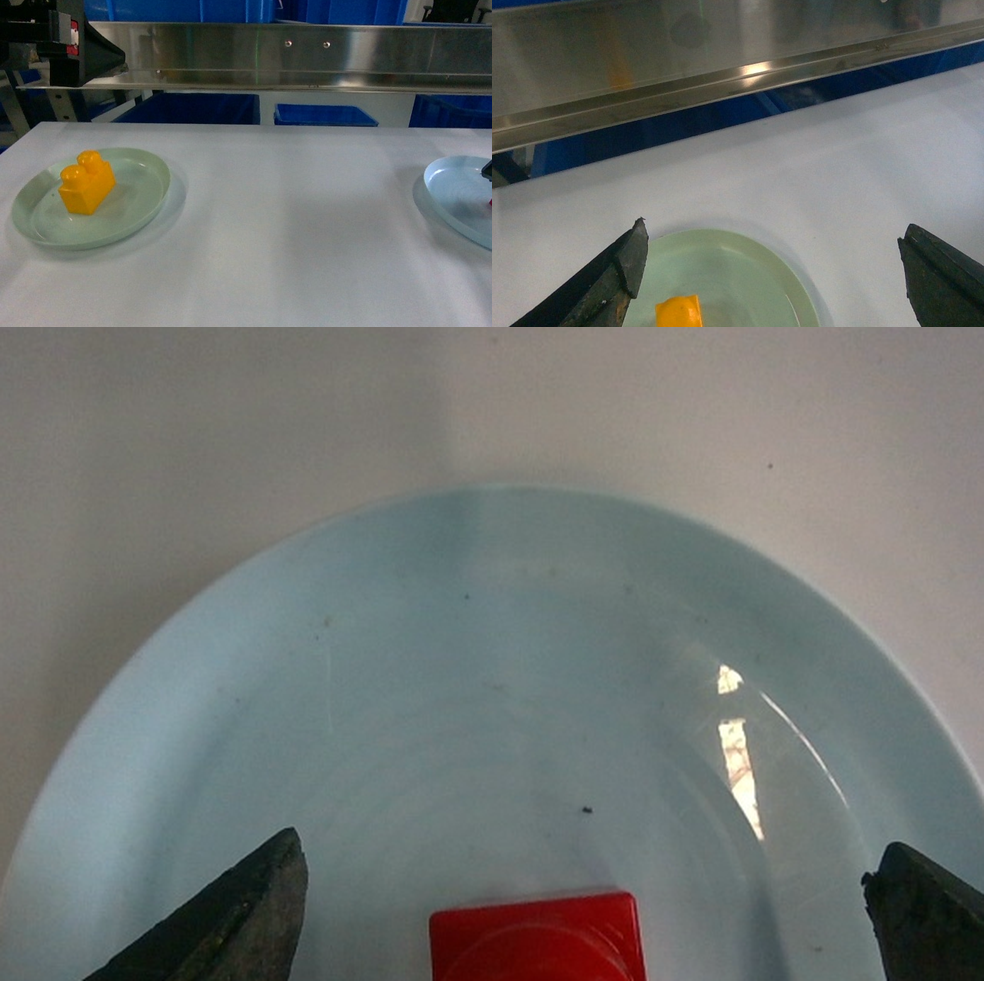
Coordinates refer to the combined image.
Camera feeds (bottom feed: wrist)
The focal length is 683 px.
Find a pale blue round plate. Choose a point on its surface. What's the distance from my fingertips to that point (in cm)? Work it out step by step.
Where the fingertips would meet: at (587, 854), depth ≈ 10.1 cm
Pale blue round plate: at (482, 670), depth ≈ 14.6 cm
Forward = object depth - fingertip depth = 14.6 - 10.1 = 4.5 cm
Right of the fingertips ≈ -1.8 cm
Down from the fingertips ≈ -2.9 cm
Straight-line distance = sqrt(forward^2 + right^2 + down^2) = sqrt(4.5^2 + (-1.8)^2 + (-2.9)^2) = 5.6 cm
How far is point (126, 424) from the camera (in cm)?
17.5
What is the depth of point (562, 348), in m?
0.17
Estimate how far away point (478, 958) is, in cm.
8.3
